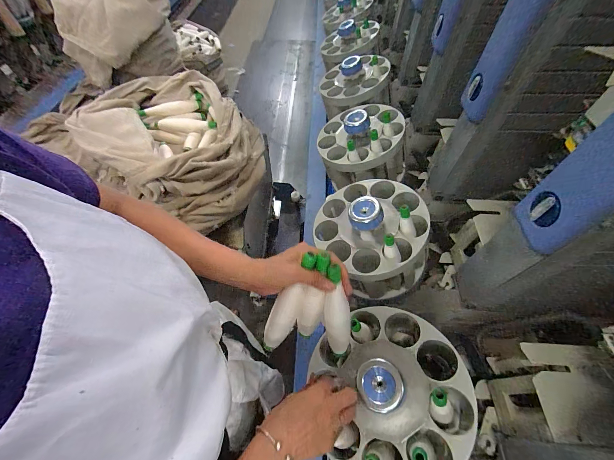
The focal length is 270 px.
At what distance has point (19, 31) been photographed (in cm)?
131.0

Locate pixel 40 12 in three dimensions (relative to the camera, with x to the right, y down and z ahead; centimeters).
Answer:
(-140.7, -115.1, 139.6)

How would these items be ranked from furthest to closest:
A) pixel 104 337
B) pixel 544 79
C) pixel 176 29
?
pixel 176 29, pixel 544 79, pixel 104 337

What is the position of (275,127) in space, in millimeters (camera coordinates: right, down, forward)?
(-228, -747, 1930)

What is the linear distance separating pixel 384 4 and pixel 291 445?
63.17 inches

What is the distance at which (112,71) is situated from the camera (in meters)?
1.259

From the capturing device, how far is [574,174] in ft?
1.069

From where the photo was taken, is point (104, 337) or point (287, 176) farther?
point (287, 176)

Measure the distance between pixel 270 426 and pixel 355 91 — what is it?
3.036ft

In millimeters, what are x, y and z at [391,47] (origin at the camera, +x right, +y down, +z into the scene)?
(368, -794, 1149)

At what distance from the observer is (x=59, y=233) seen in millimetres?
189

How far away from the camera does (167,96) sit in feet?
2.852

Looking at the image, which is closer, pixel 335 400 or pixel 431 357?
pixel 335 400

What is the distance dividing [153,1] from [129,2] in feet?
0.331

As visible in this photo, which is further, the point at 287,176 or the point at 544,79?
the point at 287,176

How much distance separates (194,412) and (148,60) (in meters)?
1.696

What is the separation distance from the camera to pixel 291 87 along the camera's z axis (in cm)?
220.3

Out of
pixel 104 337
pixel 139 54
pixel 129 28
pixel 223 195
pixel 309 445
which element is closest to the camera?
pixel 104 337

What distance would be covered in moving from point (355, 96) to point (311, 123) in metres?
1.094

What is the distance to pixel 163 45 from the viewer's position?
1375 millimetres

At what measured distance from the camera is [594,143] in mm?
300

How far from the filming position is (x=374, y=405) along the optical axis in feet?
1.203

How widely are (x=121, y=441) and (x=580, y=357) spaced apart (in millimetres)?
592
